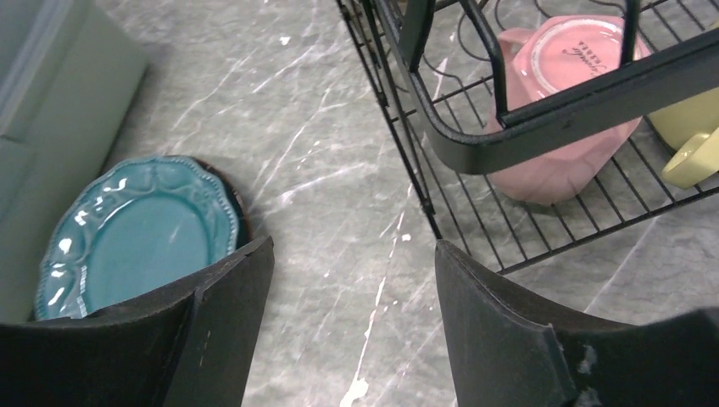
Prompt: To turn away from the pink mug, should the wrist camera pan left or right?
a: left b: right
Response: a

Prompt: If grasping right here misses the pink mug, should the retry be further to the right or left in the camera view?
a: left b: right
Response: b

